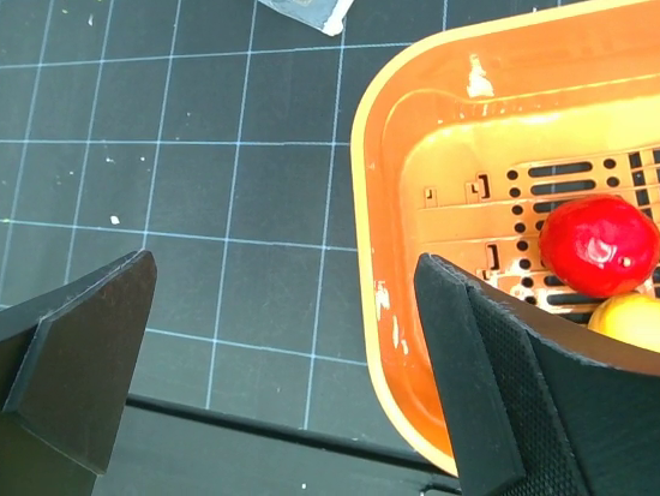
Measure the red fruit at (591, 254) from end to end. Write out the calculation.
Real size ≈ 7.0 cm
Opposite edges: (568, 284), (631, 206)
Size in the image = √((631 - 568)² + (284 - 206)²) = 100 px
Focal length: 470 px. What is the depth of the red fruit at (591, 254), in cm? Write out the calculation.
Depth = focal length · real size / size in the image = 470 · 7.0 / 100 = 32.9 cm
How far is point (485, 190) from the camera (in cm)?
42.2
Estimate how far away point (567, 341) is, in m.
0.080
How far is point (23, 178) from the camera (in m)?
0.615
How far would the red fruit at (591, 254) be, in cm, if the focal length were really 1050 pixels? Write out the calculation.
Depth = focal length · real size / size in the image = 1050 · 7.0 / 100 = 73.5 cm
